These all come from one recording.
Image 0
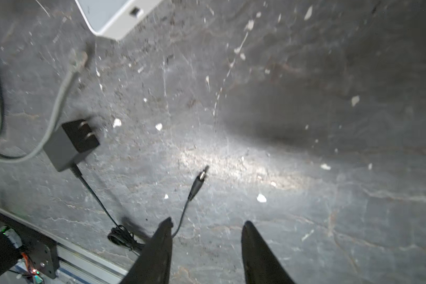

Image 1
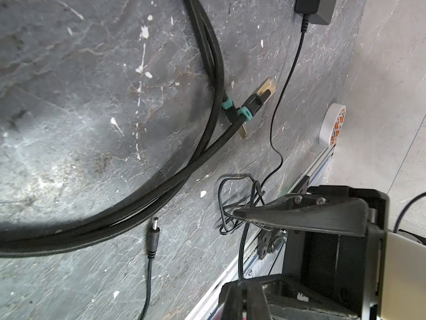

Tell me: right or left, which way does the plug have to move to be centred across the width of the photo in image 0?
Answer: right
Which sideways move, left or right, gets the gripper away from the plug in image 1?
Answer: left
